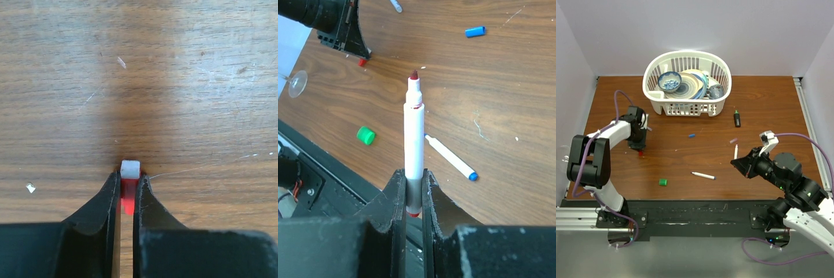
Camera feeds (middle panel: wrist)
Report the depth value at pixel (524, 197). about 304 mm
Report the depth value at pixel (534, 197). about 298 mm
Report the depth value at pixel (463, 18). about 432 mm
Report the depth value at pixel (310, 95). about 630 mm
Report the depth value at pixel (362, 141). about 483 mm
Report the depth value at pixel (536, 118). about 321 mm
